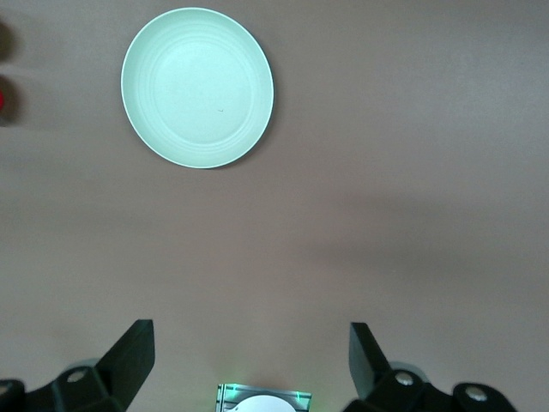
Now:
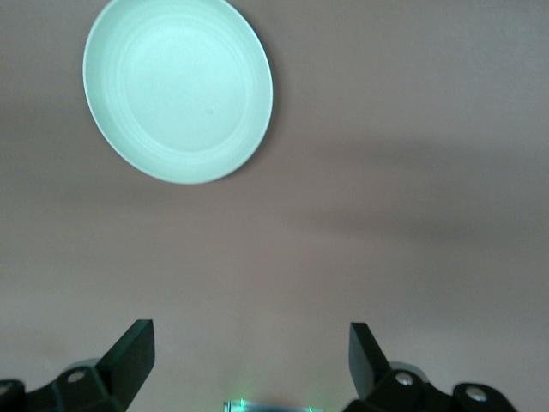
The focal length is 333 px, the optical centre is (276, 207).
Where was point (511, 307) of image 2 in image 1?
[475, 289]
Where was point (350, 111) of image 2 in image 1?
[334, 114]
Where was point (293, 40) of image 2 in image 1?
[290, 57]
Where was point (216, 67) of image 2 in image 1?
[228, 75]
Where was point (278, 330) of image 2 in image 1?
[271, 310]
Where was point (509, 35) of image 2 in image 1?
[455, 59]
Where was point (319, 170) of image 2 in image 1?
[309, 162]
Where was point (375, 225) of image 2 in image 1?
[356, 211]
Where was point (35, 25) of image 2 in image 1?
[85, 38]
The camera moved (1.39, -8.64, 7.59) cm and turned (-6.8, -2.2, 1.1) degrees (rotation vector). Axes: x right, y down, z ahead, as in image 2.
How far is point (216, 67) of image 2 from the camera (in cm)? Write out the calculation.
Match in image 1: (228, 75)
Lens distortion: small
With the camera's turn undone = (228, 75) rotated by (6.8, 2.2, -1.1) degrees = (236, 29)
Shift in y = 29 - 67 = -38 px
Pixels from centre = 29 - 207 = -178 px
Depth = (focal length × move down - pixels from centre × move ahead) / shift = (333 × (-8.64) - (-178) × 7.59) / (-38) = (-2877.12 - (-1351.02)) / (-38) = -1526.1 / (-38) = 40.2 cm
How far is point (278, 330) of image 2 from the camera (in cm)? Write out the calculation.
Match in image 1: (271, 310)
Lens distortion: small
With the camera's turn undone = (271, 310) rotated by (6.8, 2.2, -1.1) degrees = (285, 268)
Shift in y = 268 - 330 = -62 px
Pixels from centre = 268 - 207 = 61 px
Depth = (focal length × move down - pixels from centre × move ahead) / shift = (333 × (-8.64) - 61 × 7.59) / (-62) = (-2877.12 - 462.99) / (-62) = -3340.11 / (-62) = 53.9 cm
